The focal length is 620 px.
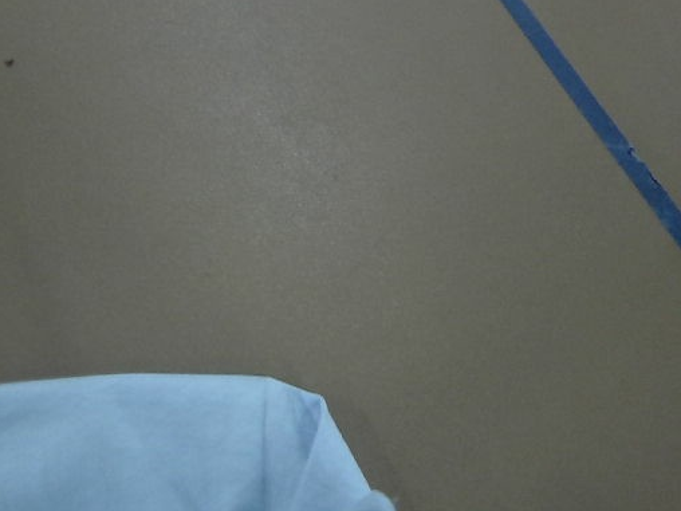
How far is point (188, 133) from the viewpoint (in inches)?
9.88

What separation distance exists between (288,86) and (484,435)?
15.9 cm

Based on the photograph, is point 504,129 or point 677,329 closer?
point 677,329

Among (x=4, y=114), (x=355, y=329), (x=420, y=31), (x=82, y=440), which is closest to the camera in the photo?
(x=82, y=440)

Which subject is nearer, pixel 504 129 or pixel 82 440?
pixel 82 440

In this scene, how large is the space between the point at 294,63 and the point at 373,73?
0.035 metres

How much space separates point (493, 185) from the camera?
0.251 m

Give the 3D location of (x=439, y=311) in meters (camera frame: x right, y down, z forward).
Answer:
(0.036, 0.021, 0.230)

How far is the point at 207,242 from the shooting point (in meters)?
0.235

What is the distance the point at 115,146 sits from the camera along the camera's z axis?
247mm

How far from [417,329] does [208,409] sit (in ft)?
0.257

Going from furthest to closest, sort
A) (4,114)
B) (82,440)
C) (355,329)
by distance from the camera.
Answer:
(4,114)
(355,329)
(82,440)

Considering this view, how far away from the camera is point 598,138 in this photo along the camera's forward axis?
0.262 meters

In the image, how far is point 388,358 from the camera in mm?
223

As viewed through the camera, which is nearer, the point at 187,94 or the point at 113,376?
the point at 113,376

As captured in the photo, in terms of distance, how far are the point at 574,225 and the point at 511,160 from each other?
0.037 meters

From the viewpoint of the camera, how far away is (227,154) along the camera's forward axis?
0.249 m

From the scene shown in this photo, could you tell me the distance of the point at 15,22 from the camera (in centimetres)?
26.6

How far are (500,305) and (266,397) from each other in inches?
3.64

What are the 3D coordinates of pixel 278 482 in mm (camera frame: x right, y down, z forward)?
(-20, 72, 201)

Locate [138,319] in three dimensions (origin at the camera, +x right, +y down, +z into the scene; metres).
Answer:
(-0.072, 0.023, 0.222)

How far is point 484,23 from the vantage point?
28.1 centimetres

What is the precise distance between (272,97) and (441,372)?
13.2cm
